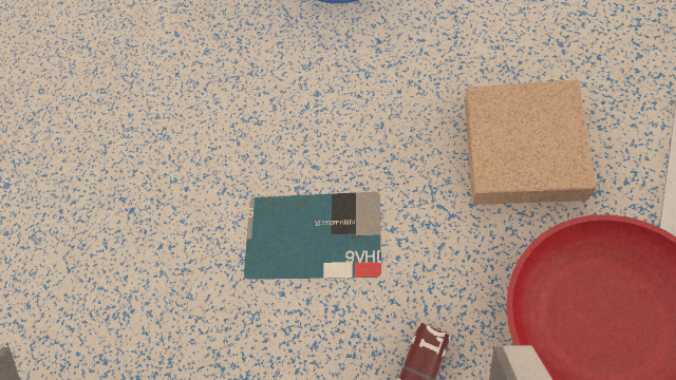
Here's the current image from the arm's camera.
| required lateral move for the bowl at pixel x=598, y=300 | right |
| the box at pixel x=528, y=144 lateral side vs the fingertips | right |
| jaw tips to the box forward along the gripper's axis | 193 millimeters |
| offset to the spot at pixel x=18, y=29, gripper frame | 257 millimeters left / 42 millimeters up / 358 millimeters forward |
| L/R of the spot at pixel x=99, y=301 w.r.t. gripper | left |
| the card left/right from fingers | 1 millimeter right |
| fingertip-to-spot at pixel x=11, y=278 lateral offset | 208 millimeters left |
